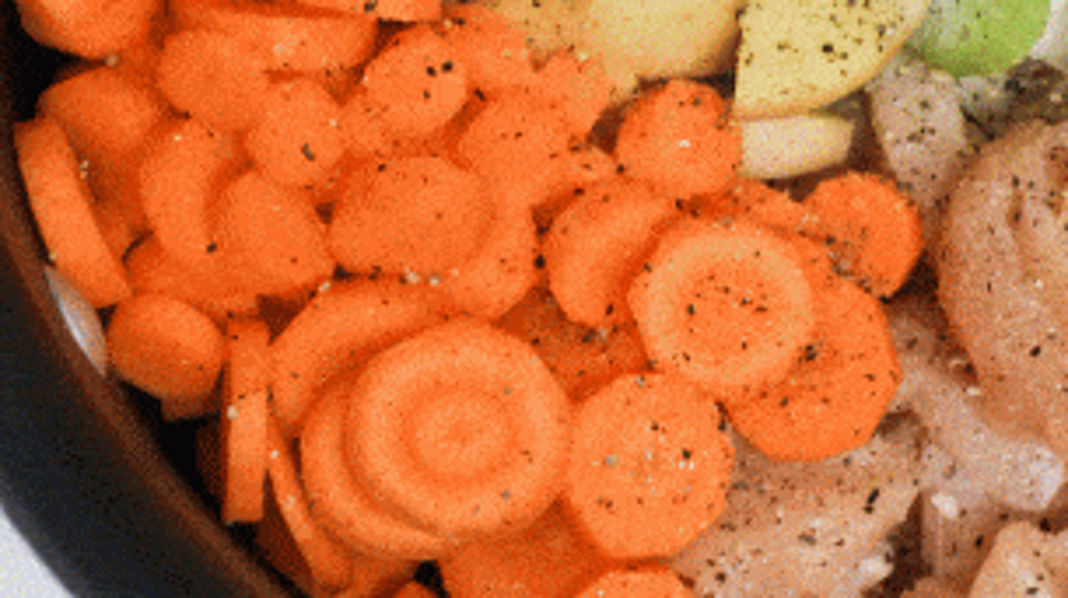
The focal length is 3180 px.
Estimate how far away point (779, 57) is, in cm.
48.0
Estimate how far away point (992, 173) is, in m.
0.482
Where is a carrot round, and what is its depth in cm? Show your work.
Location: (460, 428)
Endpoints: (351, 389), (565, 463)
Size in the image = √((565 − 351)² + (463 − 389)²) = 226 px
True size ≈ 3.2 cm
Distance = focal length × true size / size in the image = 3180 × 3.2 / 226 = 45.0 cm
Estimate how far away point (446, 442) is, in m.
0.452
